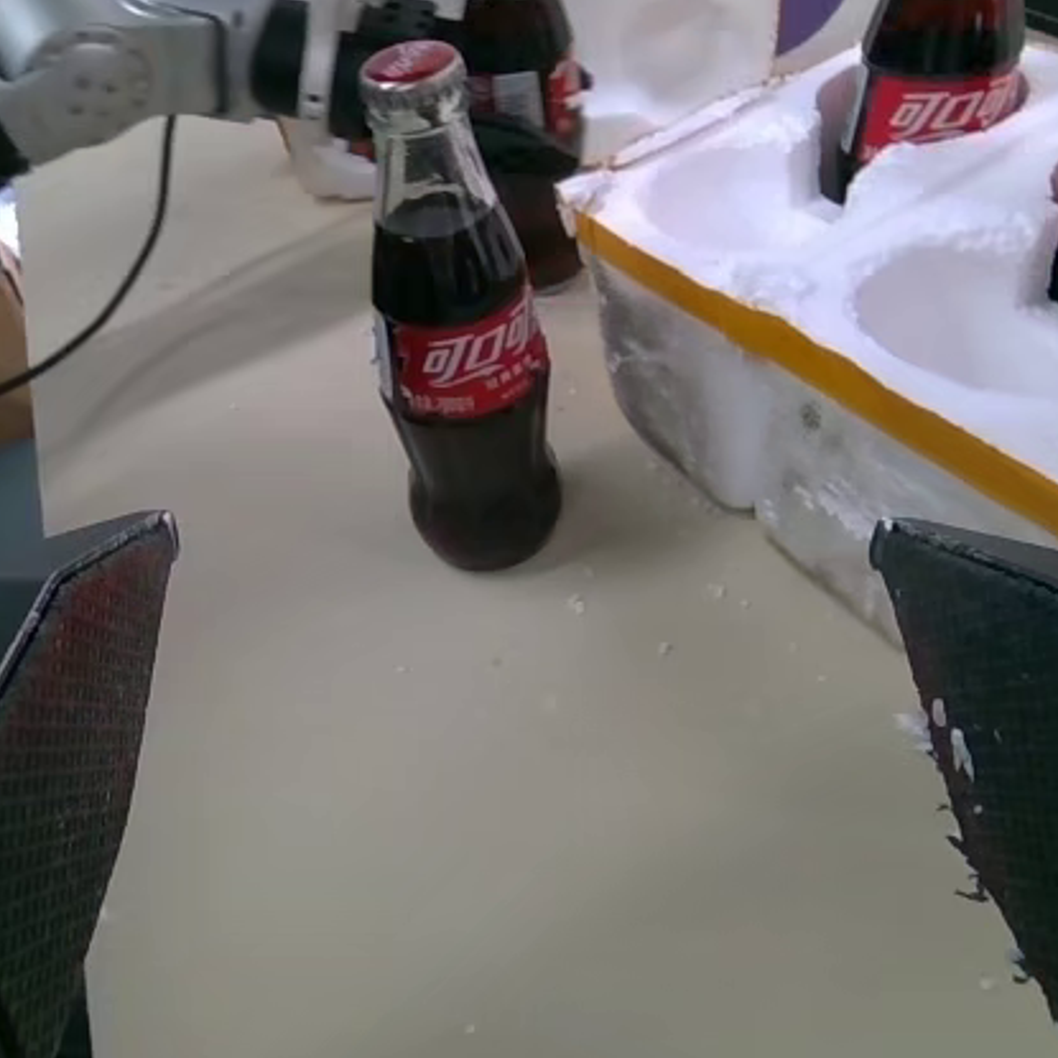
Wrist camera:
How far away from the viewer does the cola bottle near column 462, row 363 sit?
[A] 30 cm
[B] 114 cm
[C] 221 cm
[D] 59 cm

A

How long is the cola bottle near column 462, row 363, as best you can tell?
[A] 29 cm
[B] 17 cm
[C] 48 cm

B

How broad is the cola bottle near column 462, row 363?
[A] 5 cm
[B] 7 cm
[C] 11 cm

A

